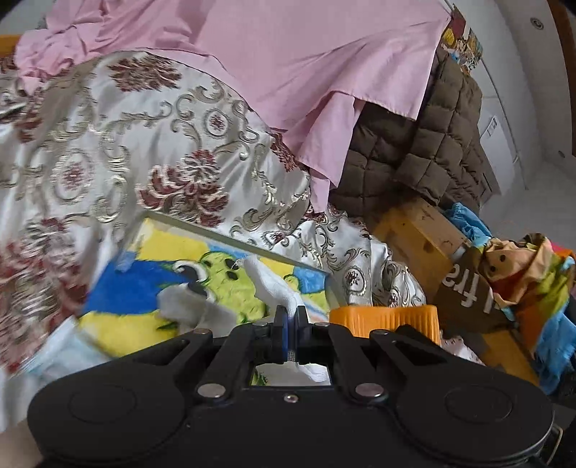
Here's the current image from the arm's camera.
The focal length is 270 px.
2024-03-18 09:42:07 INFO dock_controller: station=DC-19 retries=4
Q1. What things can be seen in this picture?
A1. Floral cover, pink cloth, brown quilted jacket, cartoon-patterned tray, orange object, colourful fabrics, black gripper

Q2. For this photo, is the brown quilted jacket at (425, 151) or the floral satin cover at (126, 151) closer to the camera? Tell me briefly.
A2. The floral satin cover is in front.

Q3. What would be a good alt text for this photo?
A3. A black gripper in front of a colourful cartoon-patterned tray, with floral fabric and a pink cloth behind it.

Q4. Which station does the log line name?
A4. The log line names station DC-19.

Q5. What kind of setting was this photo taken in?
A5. It is an indoor room with a shiny floral cover spread out and fabrics piled around it.

